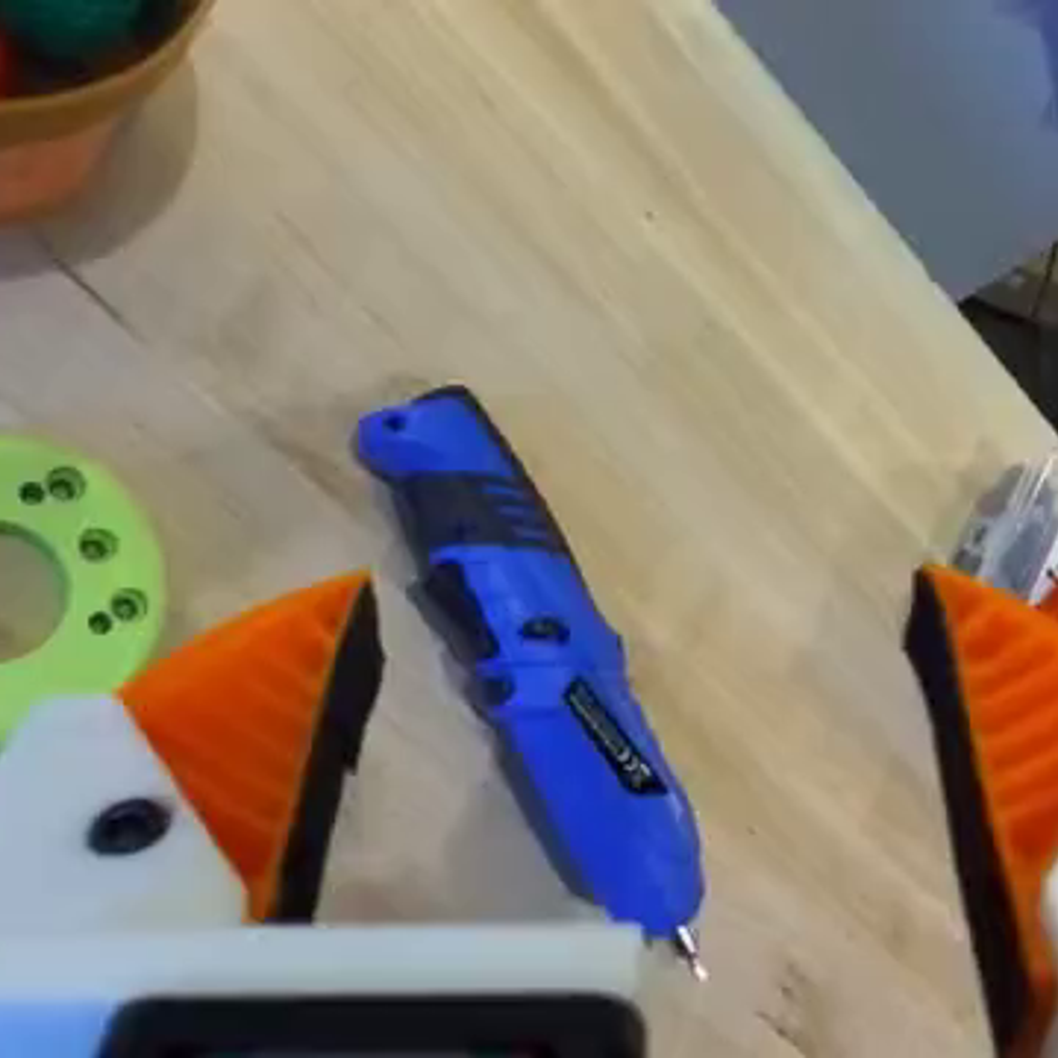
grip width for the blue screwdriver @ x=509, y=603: 5.0 centimeters
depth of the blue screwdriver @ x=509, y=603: 35.0 centimeters
